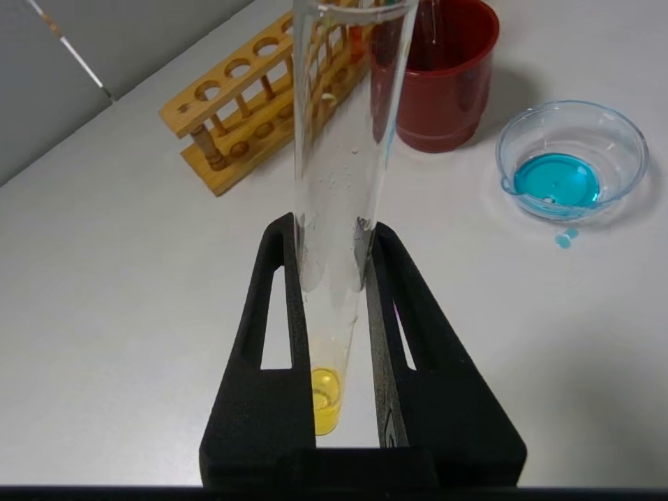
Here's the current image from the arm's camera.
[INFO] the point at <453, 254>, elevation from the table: 0.0 inches
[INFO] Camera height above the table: 12.4 inches
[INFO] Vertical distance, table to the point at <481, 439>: 9.3 inches
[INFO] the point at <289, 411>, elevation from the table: 9.4 inches
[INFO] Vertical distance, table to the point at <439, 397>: 9.2 inches
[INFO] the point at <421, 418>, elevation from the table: 9.3 inches
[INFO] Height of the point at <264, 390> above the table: 9.4 inches
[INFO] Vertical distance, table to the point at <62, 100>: 1.3 inches
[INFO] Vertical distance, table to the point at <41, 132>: 0.7 inches
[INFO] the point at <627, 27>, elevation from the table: 0.0 inches
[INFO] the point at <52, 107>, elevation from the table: 1.3 inches
